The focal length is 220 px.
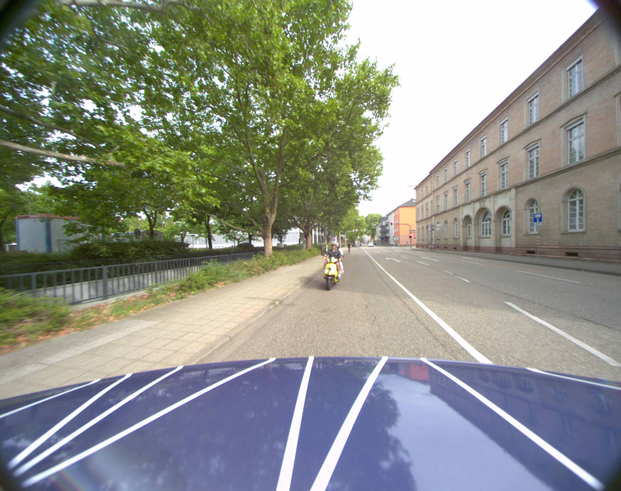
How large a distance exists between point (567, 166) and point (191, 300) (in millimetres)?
22578

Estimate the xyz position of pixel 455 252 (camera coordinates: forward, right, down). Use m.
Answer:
(25.72, 16.92, 0.59)

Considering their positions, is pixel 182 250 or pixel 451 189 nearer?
pixel 182 250

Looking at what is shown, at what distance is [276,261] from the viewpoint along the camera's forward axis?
13.1 meters

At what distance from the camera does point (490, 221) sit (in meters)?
23.0

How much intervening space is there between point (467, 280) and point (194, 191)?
10664 millimetres

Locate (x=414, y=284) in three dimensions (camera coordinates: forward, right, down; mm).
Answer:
(8498, 4018, 1412)

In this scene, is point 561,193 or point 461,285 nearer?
point 461,285

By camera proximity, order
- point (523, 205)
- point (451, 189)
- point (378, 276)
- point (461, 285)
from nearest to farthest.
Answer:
point (461, 285), point (378, 276), point (523, 205), point (451, 189)

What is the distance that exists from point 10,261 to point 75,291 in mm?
2561

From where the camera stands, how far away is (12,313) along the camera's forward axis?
3.50 metres

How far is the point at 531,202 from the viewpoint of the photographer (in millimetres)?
17136

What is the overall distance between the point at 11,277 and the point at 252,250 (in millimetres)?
18365

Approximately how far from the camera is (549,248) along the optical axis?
50.2 ft

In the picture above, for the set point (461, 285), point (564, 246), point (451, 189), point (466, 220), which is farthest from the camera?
point (451, 189)

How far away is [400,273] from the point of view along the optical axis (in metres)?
11.6

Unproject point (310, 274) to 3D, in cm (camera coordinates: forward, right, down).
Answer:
(1160, -6, 141)

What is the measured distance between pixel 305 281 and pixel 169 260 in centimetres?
987

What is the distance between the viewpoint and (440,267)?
517 inches

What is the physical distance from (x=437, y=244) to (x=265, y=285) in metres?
36.4

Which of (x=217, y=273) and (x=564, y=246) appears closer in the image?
(x=217, y=273)

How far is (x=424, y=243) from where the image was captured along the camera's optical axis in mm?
44807

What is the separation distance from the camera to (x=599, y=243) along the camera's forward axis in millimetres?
12207
